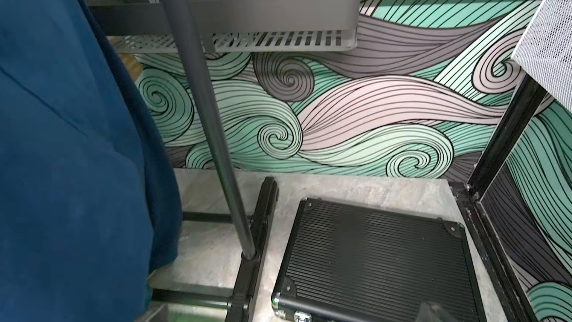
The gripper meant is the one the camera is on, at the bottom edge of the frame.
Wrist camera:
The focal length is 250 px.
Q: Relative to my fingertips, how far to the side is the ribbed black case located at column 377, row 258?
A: Right by 0.144 m.
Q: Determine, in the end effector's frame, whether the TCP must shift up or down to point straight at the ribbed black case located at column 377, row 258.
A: Down.
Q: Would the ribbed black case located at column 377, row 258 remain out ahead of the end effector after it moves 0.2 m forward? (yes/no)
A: Yes.
